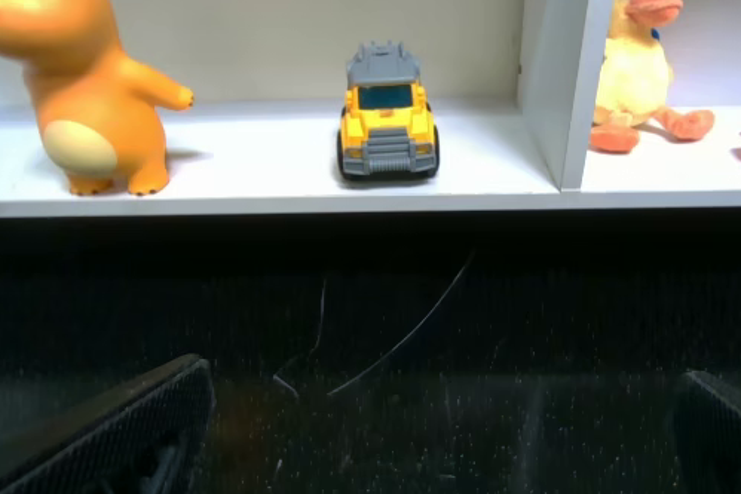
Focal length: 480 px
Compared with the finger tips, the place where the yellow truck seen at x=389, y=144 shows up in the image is higher.
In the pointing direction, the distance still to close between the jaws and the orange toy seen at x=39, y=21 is 19 cm.
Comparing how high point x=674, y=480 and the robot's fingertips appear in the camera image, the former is lower.
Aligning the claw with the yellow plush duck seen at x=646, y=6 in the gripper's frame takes 13 cm right and 8 cm up.
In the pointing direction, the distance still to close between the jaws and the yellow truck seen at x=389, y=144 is 21 cm.
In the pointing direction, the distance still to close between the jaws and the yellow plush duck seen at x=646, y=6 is 29 cm.
